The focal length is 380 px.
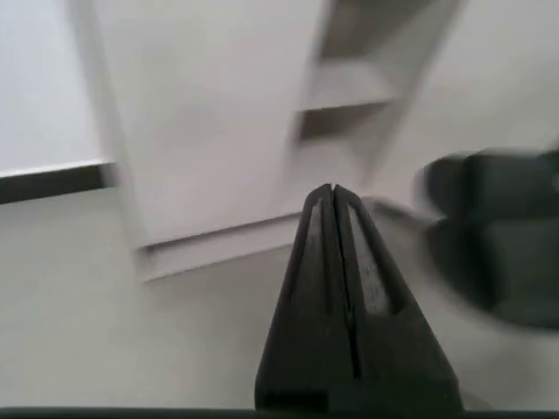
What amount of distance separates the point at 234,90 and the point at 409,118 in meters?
0.31

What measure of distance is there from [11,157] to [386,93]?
0.61m

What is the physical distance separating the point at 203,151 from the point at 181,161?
0.096 ft

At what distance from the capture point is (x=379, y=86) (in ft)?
1.88

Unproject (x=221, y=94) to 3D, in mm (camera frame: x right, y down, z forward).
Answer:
(-65, -131, 442)

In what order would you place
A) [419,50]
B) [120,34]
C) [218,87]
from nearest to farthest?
[120,34] → [218,87] → [419,50]

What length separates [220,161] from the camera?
0.51 meters

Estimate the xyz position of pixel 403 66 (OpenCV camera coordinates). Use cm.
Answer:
(18.6, -21.3, 56.2)

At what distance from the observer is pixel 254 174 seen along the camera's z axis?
21.90 inches

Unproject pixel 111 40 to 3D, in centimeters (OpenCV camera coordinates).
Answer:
(-15.0, -15.1, 35.0)

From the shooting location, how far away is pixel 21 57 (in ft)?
1.79

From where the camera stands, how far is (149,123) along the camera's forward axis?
1.391 feet

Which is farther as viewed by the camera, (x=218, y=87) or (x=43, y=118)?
(x=43, y=118)

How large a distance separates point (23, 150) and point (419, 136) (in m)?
0.67

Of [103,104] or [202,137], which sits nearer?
[103,104]

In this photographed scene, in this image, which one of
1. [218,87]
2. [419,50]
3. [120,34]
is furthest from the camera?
[419,50]

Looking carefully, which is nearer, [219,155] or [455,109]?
[219,155]

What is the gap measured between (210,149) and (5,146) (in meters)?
0.38

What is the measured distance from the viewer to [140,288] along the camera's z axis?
64.3cm

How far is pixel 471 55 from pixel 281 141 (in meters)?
0.32

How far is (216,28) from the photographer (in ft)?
1.27

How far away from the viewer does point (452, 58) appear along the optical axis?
0.55m

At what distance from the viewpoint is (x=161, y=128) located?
435 mm
